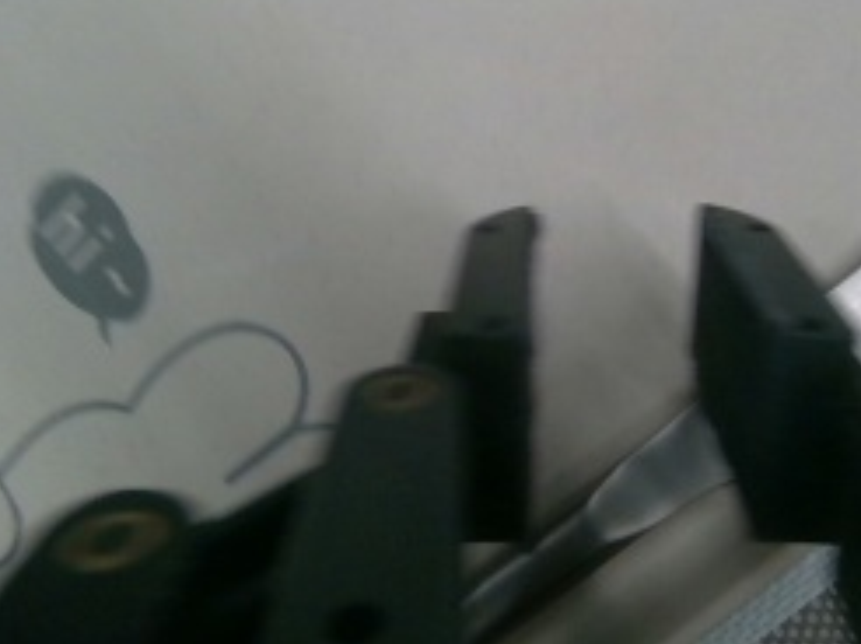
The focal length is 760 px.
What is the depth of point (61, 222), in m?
0.14
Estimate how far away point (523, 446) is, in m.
0.08
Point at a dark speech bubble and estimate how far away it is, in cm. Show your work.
Location: (89, 253)
Edges: (53, 285), (125, 218)
Size in pixels = √((125 − 53)² + (285 − 218)²) = 98 px
Actual size ≈ 1.8 cm
Depth = focal length × actual size / size in pixels = 760 × 1.8 / 98 = 14.0 cm
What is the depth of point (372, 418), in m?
0.07
